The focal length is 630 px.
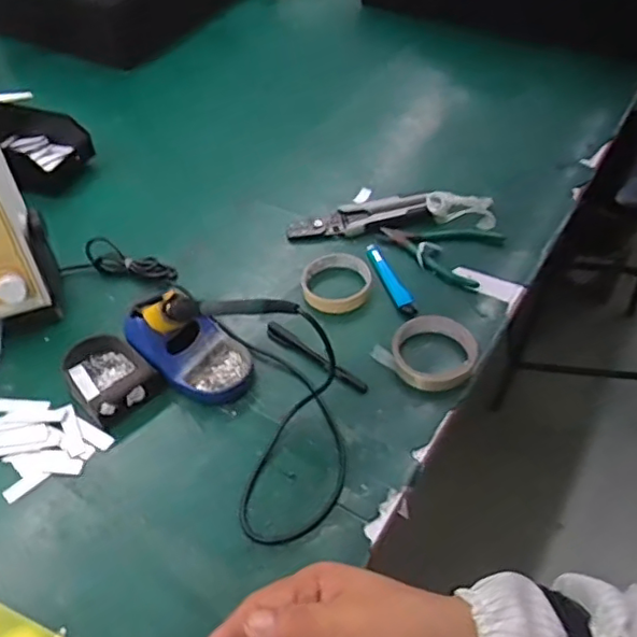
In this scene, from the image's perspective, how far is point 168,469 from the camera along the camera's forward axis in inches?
23.71

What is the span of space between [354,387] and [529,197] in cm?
50.8

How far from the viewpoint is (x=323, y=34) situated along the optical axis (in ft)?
4.311

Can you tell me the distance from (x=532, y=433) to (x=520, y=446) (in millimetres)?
55

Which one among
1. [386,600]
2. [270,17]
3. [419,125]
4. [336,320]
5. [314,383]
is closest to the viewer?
[386,600]

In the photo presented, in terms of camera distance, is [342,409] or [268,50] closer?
[342,409]

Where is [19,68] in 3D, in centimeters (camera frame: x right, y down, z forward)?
(-58.0, -48.6, 122.7)

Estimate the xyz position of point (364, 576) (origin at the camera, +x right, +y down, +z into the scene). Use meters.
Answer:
(0.026, 0.148, 0.363)

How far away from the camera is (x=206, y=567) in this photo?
533mm

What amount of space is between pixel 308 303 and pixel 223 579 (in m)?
0.315

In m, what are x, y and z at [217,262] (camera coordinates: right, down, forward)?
(-0.125, -0.070, 0.786)

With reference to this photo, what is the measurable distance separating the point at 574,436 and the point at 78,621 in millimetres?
1257

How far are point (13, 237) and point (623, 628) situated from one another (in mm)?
622

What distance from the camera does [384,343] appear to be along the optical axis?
2.169 feet

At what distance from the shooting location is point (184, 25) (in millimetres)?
1173

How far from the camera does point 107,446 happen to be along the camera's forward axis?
24.33 inches

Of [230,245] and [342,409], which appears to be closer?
[342,409]

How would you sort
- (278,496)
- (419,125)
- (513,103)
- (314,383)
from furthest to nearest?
1. (419,125)
2. (513,103)
3. (314,383)
4. (278,496)

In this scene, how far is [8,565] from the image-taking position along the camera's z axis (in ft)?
1.790

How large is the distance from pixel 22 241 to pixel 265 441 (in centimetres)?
33.0

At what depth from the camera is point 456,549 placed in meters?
1.809

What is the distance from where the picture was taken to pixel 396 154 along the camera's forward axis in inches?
49.83
